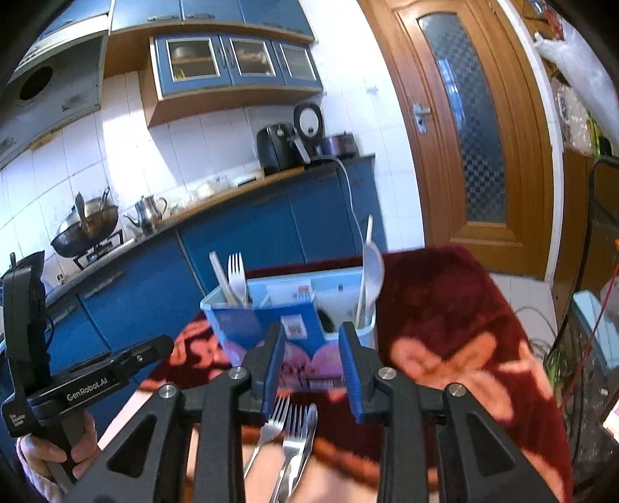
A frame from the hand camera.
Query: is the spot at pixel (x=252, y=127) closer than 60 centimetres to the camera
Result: No.
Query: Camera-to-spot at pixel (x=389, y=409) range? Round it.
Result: 6 centimetres.
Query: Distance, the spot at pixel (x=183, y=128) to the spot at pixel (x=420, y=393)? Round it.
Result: 142 centimetres.
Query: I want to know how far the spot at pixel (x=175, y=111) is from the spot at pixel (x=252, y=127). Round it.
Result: 56 centimetres.
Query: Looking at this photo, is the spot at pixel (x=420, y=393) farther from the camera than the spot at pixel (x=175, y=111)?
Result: No.
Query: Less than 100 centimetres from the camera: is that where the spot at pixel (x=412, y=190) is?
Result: No.
